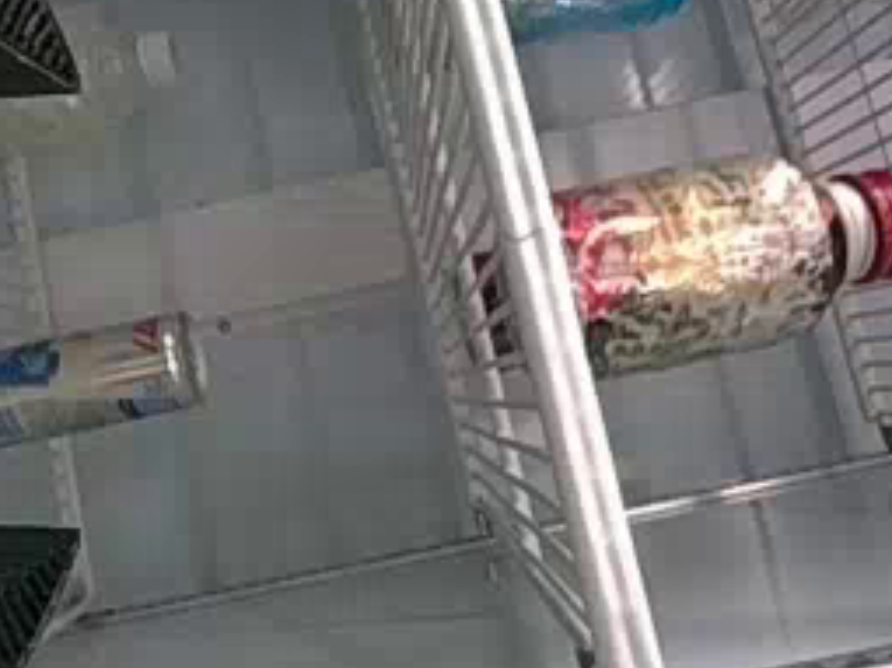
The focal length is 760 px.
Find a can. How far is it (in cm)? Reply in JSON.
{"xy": [99, 379], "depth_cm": 38.6}
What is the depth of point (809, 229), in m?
0.229
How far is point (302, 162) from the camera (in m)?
0.575
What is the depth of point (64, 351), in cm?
39.2
